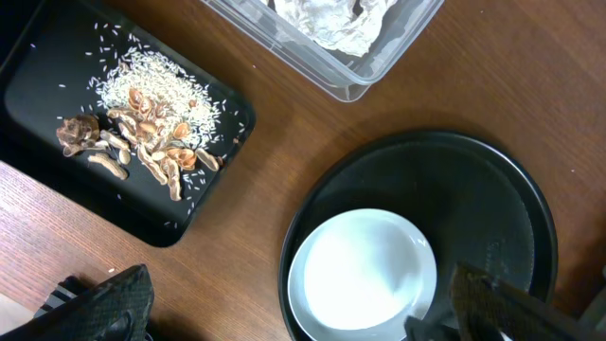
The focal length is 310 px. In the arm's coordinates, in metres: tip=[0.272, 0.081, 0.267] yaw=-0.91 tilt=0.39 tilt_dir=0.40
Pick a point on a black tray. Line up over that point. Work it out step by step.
Black tray: at (44, 61)
Spot straight below the gripper: (279, 180)
Offset right in the picture ≈ -0.252 m
Offset up in the picture ≈ 0.130 m
Picture right, in the arm's axes = (cos(yaw), sin(yaw)) = (cos(-0.91), sin(-0.91)) = (0.614, -0.790)
Picture up, in the arm's axes = (-sin(yaw), cos(yaw)) = (0.790, 0.614)
Move = offset right × picture right + offset up × picture up = -0.252 × (0.614, -0.790) + 0.130 × (0.790, 0.614) = (-0.052, 0.279) m
Target = tip + move = (0.272, 0.081) + (-0.052, 0.279) = (0.220, 0.360) m
Distance to move = √((-0.052)² + 0.279²) = 0.284 m
Lined up before moving (within 0.02 m)? 0.284 ≥ 0.02, so no
